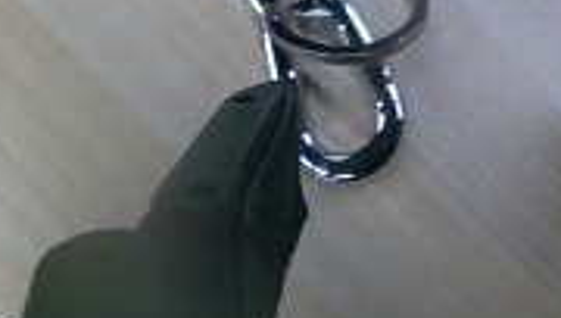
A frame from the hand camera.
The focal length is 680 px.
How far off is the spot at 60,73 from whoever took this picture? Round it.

Roughly 14 cm from the viewpoint.

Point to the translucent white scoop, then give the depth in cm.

This photo doesn't show any translucent white scoop.

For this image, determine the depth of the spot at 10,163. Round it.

14 cm, roughly.

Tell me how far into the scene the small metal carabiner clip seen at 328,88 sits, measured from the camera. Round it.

Its depth is about 13 cm.

